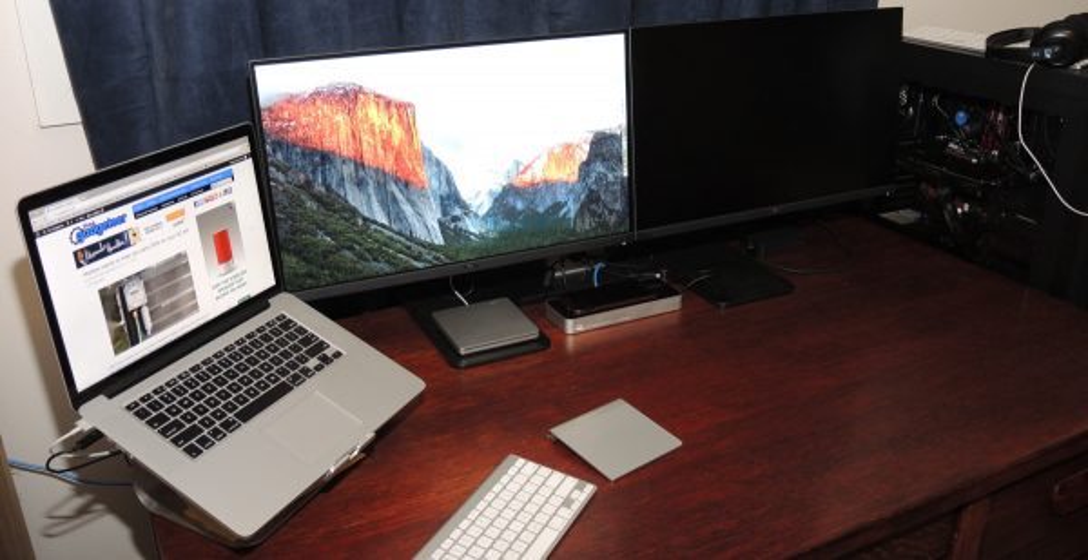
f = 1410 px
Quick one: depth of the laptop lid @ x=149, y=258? 65.9 inches
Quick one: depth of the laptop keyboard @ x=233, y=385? 67.4 inches
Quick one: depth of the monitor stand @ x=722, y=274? 85.5 inches
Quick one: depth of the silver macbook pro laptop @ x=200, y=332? 68.9 inches
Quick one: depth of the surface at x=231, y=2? 75.5 inches
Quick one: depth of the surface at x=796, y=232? 92.5 inches
